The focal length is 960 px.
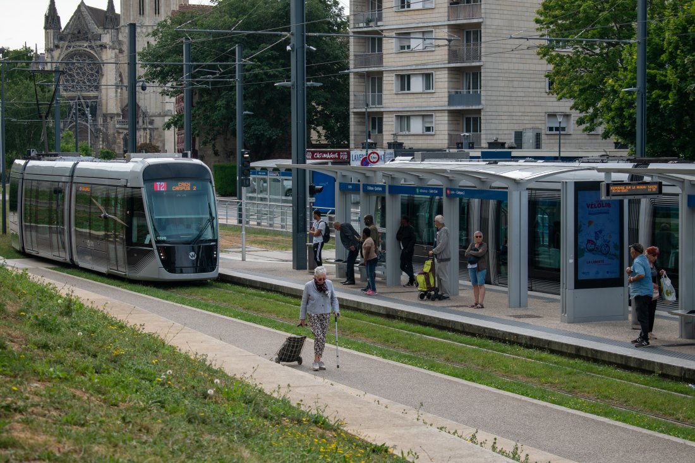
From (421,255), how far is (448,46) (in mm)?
32504

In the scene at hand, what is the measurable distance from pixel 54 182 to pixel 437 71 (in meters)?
34.1

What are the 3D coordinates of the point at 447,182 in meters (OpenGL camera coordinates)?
(2.19, 1.08, -21.03)

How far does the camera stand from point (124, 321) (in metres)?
15.2

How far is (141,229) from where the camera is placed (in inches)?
889

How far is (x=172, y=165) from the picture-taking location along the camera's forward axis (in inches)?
907

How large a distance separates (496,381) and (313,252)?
13232 millimetres

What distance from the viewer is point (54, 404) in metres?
7.58

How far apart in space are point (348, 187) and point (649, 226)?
25.2 feet

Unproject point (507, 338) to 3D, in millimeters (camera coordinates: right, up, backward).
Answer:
(2636, -1764, -15898)

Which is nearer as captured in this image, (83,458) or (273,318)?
(83,458)

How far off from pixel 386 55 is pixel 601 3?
18.6 metres

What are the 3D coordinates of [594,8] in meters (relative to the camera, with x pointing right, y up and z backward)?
(11.19, 10.12, -43.66)

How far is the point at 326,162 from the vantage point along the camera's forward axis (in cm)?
4966

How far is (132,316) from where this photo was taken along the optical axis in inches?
661

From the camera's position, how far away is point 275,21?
2788 inches

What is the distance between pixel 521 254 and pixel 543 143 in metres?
39.8

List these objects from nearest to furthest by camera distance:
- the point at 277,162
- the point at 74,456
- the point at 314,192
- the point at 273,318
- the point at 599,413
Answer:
1. the point at 74,456
2. the point at 599,413
3. the point at 273,318
4. the point at 314,192
5. the point at 277,162

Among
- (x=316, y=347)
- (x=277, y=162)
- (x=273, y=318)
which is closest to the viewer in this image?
(x=316, y=347)

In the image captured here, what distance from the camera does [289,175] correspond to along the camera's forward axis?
157 feet

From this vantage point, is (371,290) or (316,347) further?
(371,290)

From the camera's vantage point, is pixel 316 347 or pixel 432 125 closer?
pixel 316 347

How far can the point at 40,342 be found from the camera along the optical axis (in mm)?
10023
